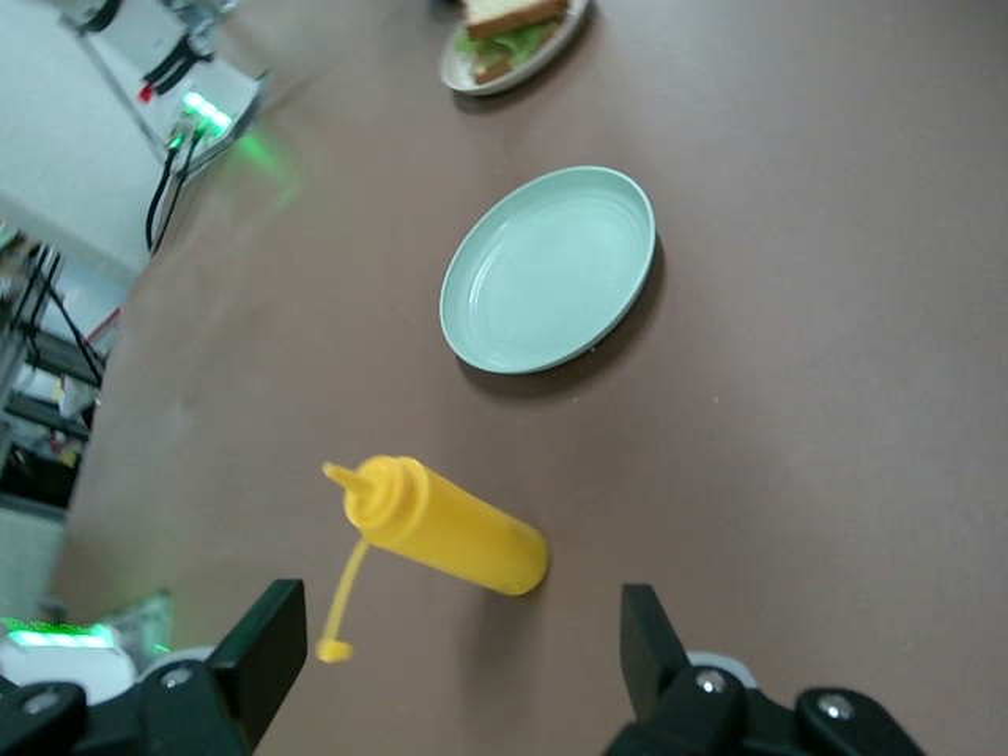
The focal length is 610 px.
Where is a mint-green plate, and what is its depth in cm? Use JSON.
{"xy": [552, 268], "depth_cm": 51.4}
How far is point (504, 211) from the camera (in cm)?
56.0
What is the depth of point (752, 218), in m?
0.44
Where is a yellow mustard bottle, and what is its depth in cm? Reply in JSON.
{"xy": [407, 511], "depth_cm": 30.0}
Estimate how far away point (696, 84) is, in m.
0.53
